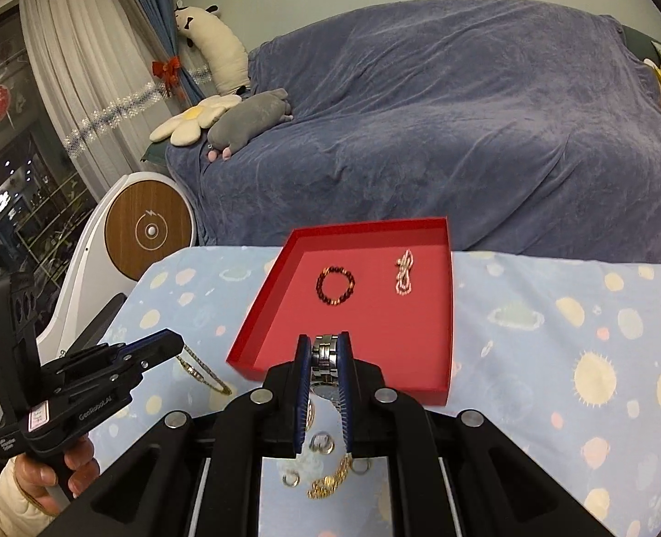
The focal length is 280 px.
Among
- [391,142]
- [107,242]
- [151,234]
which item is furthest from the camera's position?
[151,234]

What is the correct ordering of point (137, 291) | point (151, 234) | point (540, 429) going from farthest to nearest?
point (151, 234) > point (137, 291) > point (540, 429)

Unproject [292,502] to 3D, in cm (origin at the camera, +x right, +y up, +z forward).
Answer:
(-3.6, -23.0, 20.5)

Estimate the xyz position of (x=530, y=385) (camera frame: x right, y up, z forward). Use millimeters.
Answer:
(199, -115, 210)

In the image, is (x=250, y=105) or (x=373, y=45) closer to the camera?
(x=373, y=45)

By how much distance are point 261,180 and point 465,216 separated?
719mm

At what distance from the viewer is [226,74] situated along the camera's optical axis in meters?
1.40

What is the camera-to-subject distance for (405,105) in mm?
906

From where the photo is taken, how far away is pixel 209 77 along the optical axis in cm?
151.8

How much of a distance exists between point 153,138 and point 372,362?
1415mm

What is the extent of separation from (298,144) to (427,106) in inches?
18.92

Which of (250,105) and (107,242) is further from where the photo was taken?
(250,105)

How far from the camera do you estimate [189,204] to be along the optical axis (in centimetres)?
120.3

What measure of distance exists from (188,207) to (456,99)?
1230mm

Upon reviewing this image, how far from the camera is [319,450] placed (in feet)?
0.80

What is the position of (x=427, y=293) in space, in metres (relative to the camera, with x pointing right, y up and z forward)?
(0.123, -0.032, 0.344)

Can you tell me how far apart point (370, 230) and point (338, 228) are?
0.05 meters

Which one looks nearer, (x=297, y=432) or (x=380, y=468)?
(x=297, y=432)

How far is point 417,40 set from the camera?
820 mm

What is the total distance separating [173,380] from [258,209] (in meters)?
0.83

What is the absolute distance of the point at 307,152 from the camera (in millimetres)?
896

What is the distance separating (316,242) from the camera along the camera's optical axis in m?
0.46

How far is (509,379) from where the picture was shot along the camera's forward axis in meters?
0.23
